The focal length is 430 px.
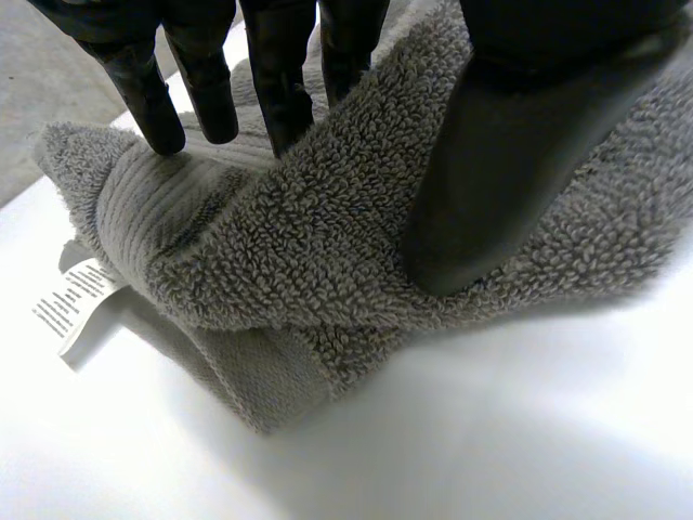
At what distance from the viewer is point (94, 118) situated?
0.51 m

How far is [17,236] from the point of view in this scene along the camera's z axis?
0.39 metres

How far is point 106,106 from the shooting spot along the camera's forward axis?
512 millimetres

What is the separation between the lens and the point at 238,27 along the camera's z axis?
59.8 centimetres

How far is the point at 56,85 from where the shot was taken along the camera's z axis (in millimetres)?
472

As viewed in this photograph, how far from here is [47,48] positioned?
46.0 centimetres

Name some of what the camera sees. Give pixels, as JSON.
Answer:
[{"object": "white care label", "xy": [78, 306]}]

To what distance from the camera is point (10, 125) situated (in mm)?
449
